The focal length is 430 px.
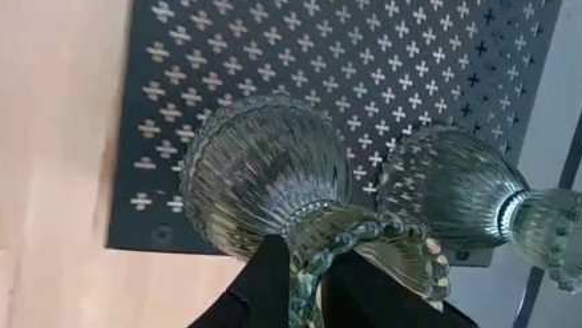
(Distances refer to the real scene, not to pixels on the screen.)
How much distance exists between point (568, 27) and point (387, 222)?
1.646 m

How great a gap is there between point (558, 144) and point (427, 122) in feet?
5.065

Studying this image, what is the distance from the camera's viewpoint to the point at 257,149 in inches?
5.95

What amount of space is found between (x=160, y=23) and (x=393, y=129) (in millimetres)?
121

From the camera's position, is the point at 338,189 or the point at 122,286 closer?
the point at 338,189

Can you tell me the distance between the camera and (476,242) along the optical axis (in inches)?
7.94

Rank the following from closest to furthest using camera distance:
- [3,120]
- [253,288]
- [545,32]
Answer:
1. [253,288]
2. [545,32]
3. [3,120]

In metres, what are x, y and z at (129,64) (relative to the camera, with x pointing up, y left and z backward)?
(0.040, 0.066, -0.174)

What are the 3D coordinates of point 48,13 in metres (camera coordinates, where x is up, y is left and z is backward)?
(0.097, 0.157, -0.275)

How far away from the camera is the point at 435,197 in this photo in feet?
0.678

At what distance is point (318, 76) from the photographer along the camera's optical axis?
20.2 cm

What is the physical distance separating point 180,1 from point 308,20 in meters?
0.056

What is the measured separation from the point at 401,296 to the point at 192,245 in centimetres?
13.8

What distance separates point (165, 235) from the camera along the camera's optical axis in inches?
7.51

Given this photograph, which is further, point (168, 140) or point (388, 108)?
point (388, 108)

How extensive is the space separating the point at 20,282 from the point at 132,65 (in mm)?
217

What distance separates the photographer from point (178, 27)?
0.583 feet

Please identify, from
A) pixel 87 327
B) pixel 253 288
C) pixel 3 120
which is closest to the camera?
pixel 253 288

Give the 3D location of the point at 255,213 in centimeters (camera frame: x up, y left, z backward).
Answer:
(-1.6, 1.2, -14.2)

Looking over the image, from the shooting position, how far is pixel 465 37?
0.738 ft

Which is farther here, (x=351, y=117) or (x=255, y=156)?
(x=351, y=117)

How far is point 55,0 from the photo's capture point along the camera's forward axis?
27.5 centimetres

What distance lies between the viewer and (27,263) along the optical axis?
294mm
